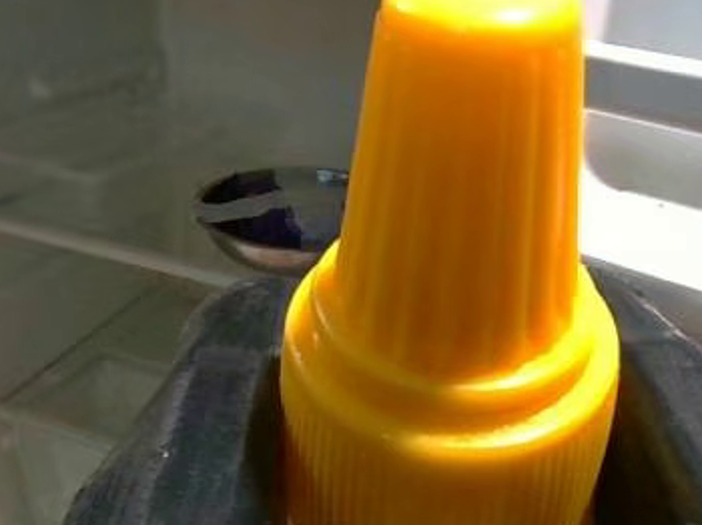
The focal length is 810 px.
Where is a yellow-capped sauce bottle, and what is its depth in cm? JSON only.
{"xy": [448, 365], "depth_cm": 6.0}
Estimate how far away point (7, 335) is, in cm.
67.7
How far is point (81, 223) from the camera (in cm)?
58.9
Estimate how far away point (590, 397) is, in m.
0.06
